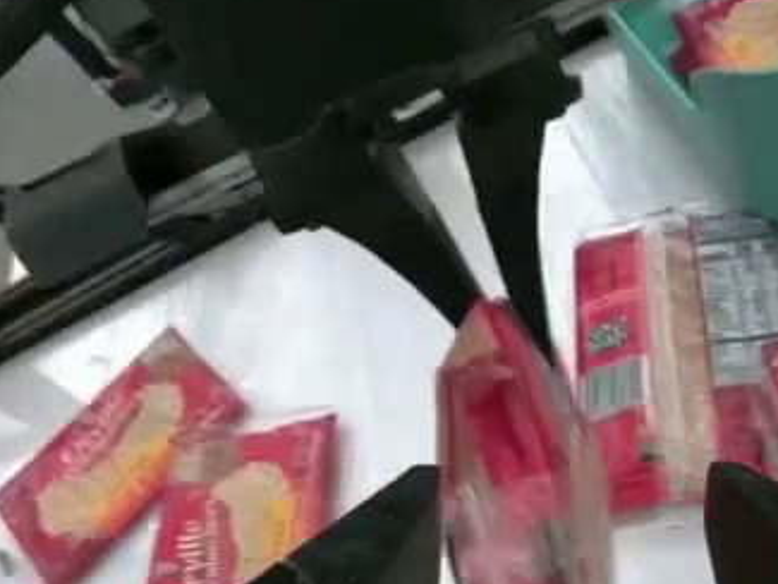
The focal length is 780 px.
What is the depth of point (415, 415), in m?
0.425
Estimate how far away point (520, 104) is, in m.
0.172
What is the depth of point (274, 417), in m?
0.462
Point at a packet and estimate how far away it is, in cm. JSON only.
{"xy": [80, 489], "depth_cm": 47.2}
